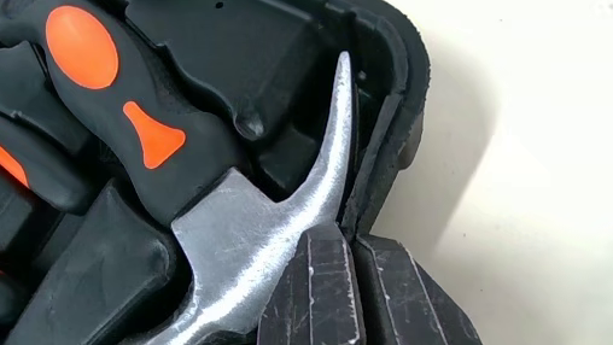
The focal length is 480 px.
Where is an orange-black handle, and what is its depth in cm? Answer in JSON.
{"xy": [175, 147], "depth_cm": 12.4}
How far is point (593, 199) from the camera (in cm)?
11.7
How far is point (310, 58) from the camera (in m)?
0.124
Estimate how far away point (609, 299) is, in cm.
11.0
